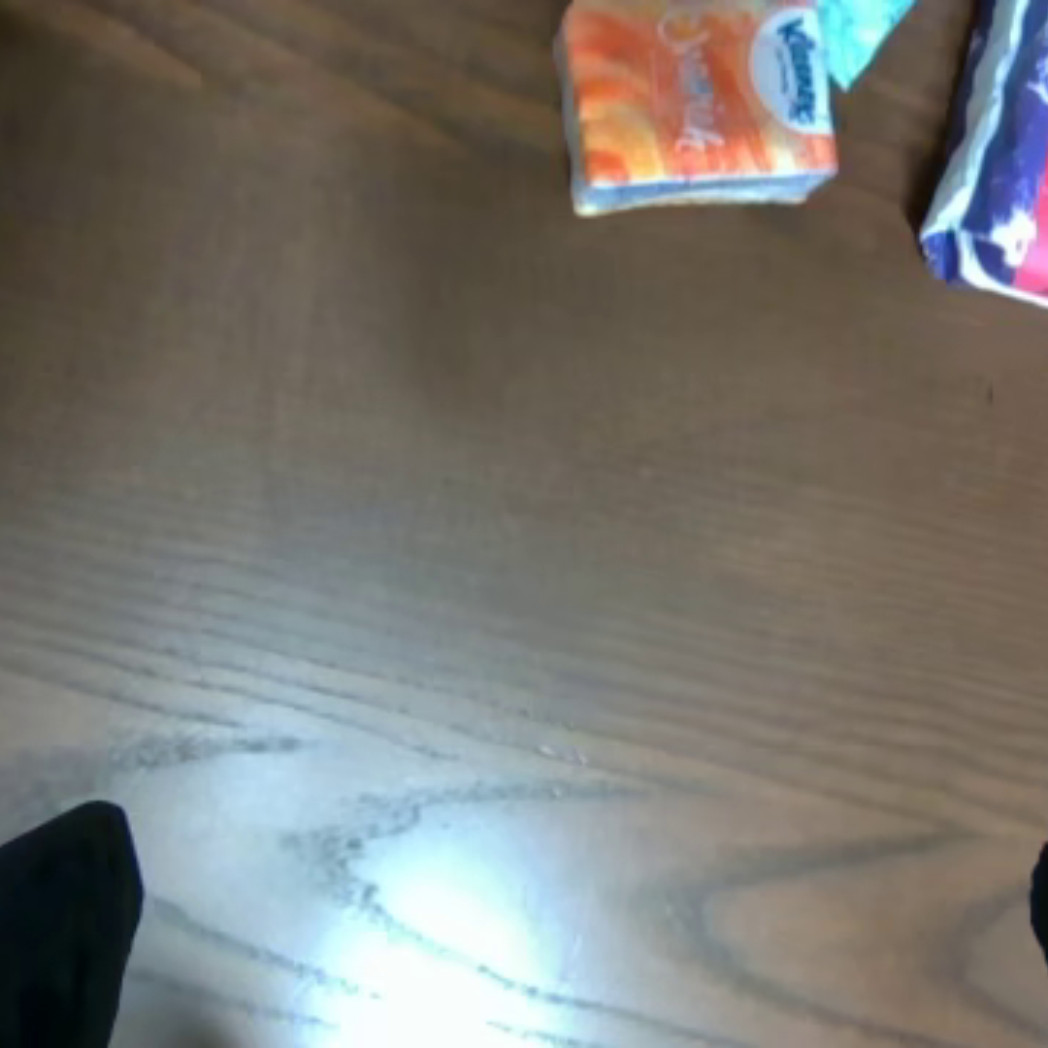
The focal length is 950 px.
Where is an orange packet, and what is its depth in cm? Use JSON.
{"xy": [694, 74], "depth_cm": 25.0}
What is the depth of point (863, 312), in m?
0.30
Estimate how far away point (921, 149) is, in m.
0.30
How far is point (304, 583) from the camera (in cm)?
27.9
